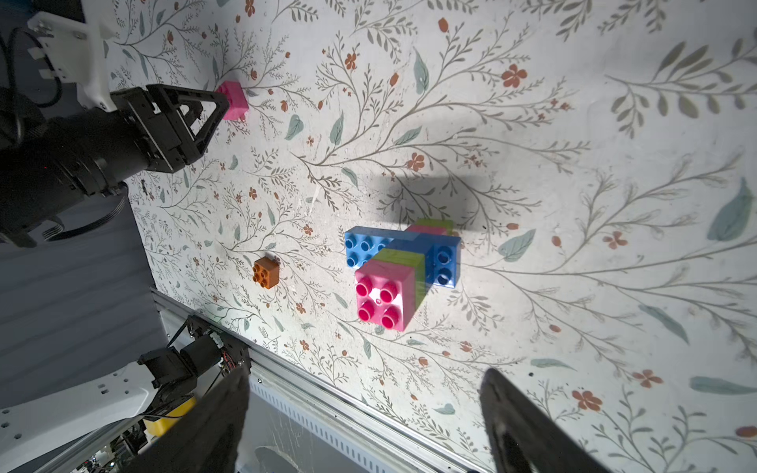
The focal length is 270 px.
**Question:** What is the remaining forward travel for the fingers to reach the orange brick at [266, 267] in inches? Number only.
**Answer:** 10.1

**Question:** How much more must the gripper move forward for its fingers to be level with the lime-green brick at [440, 222] in inches? Number only.
**Answer:** 6.3

**Question:** Give the depth of the pink end brick at [385, 288] relative to the camera. Use inches. Number only.
**Answer:** 5.8

**Question:** does the gripper need to shift right to line up with the lime-green brick at [440, 222]
(Y/N)
**Answer:** Y

